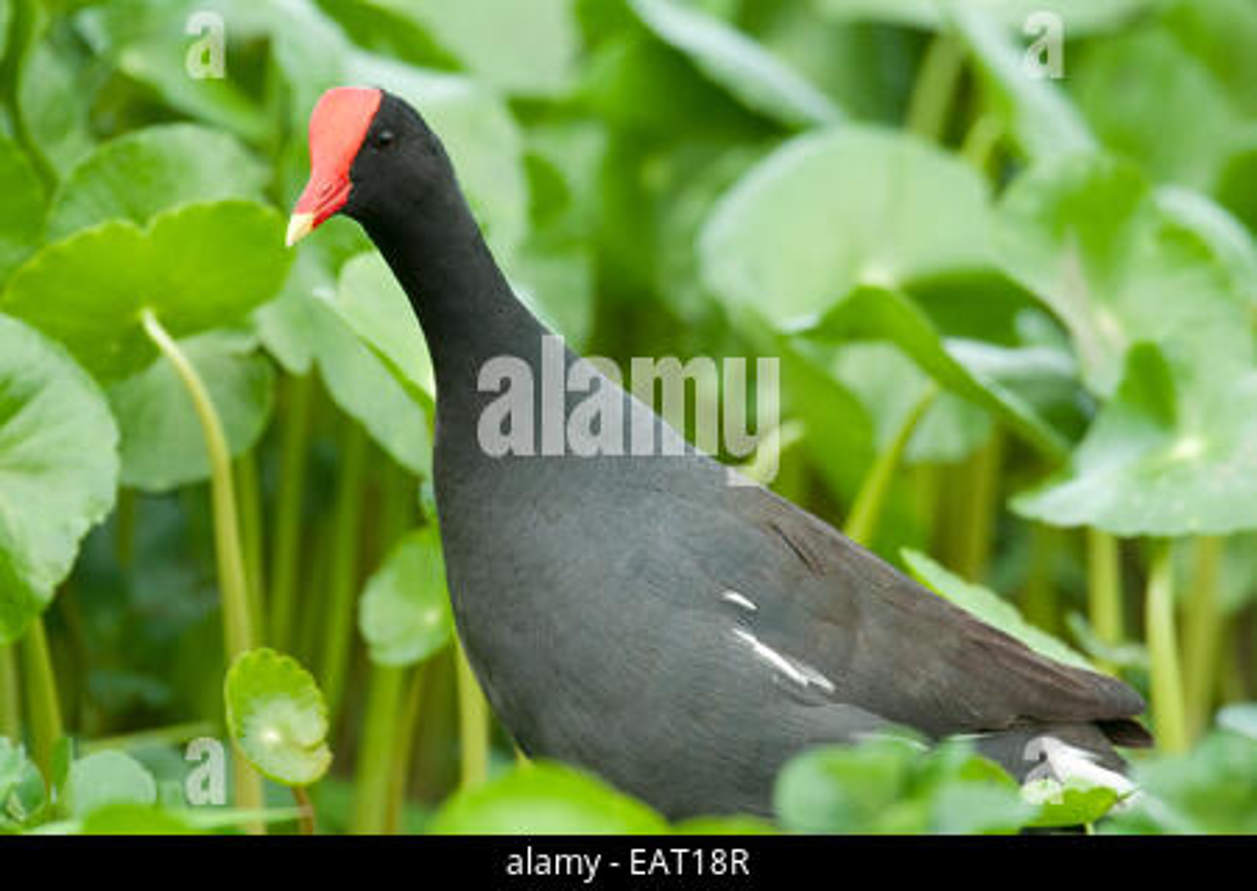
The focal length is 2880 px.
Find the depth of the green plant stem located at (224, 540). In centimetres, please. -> 83.2 centimetres
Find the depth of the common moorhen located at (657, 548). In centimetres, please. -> 73.6 centimetres
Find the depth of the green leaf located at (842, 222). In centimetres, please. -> 105.4 centimetres
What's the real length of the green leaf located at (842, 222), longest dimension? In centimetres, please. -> 10.6 centimetres
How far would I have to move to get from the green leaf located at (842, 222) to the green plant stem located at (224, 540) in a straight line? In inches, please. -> 12.4 inches
